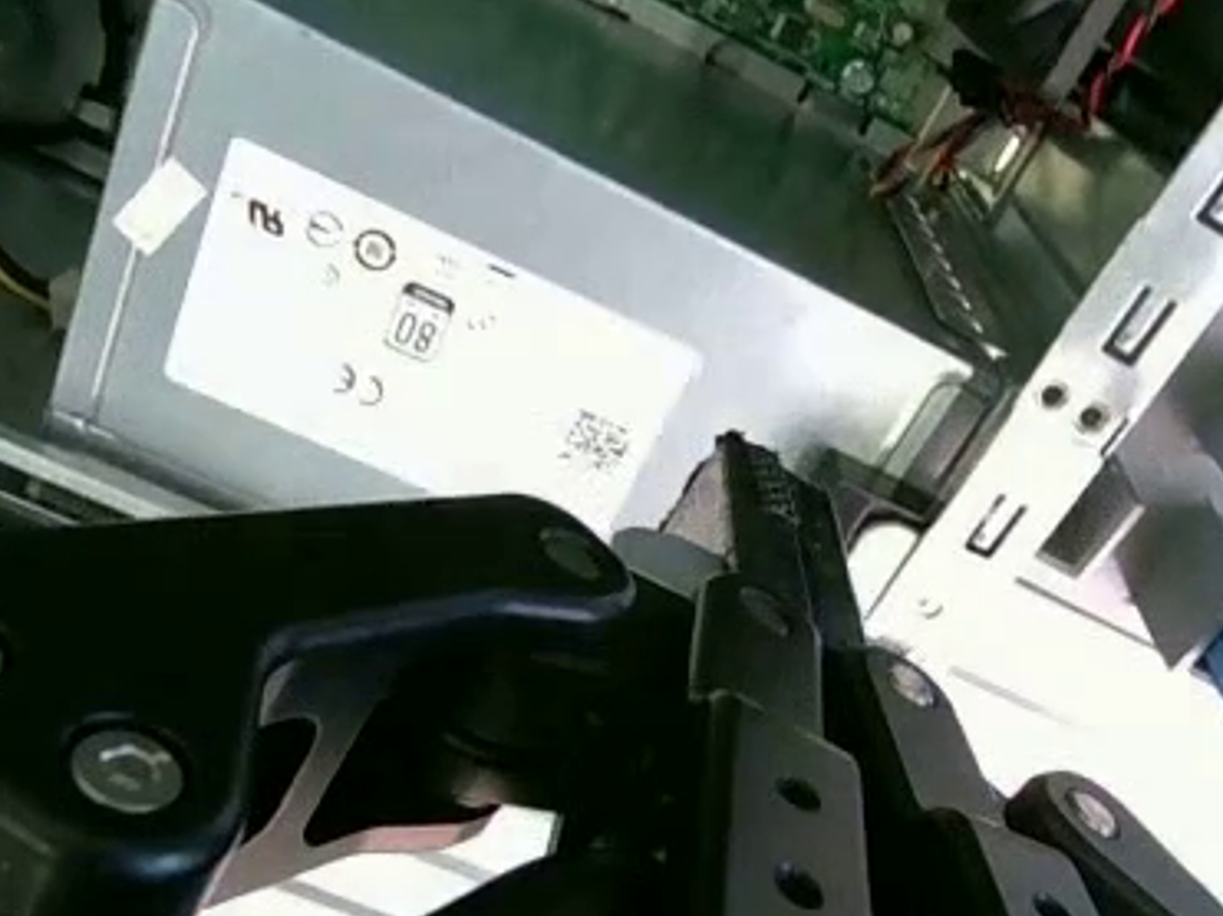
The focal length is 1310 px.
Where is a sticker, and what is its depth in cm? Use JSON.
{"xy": [351, 324], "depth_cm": 20.8}
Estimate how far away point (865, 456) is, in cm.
21.6
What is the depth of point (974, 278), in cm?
25.1
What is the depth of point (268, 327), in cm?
20.9
